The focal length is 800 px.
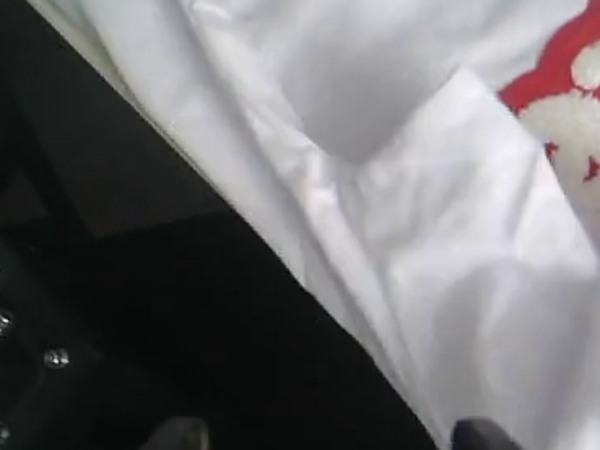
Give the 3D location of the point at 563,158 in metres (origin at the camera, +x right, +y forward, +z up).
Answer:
(0.093, 0.280, 0.023)

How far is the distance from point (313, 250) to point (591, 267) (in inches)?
4.08

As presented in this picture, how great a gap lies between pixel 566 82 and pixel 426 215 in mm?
67

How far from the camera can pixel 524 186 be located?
0.922 ft

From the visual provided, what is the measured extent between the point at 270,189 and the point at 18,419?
5.14 inches

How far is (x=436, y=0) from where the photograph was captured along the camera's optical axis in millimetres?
304

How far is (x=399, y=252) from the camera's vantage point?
0.971 ft

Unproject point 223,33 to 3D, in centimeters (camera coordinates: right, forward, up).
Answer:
(-3.2, 33.8, 7.9)

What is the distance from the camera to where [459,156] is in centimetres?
29.1

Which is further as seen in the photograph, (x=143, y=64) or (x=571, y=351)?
(x=143, y=64)

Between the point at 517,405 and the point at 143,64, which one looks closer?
the point at 517,405

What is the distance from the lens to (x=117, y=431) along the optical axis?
1.110 feet

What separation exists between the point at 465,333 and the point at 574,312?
3.8 cm

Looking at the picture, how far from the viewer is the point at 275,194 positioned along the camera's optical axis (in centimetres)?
32.4

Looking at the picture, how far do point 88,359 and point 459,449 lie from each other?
222 mm

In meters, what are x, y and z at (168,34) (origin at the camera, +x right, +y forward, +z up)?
(-0.056, 0.350, 0.081)

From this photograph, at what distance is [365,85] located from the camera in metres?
0.31

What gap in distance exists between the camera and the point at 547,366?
0.27m

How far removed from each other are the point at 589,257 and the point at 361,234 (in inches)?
3.24

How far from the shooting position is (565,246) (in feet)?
0.91
